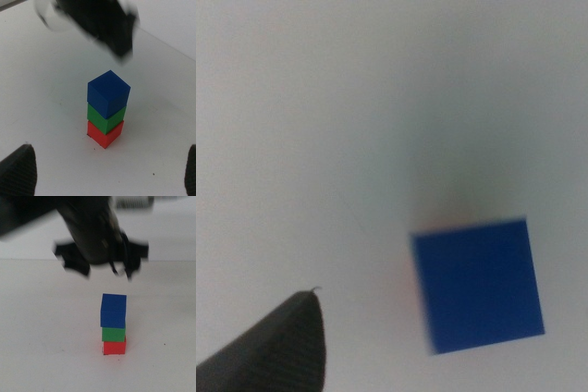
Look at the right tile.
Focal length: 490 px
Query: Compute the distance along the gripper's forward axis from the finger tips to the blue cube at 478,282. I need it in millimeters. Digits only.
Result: 90
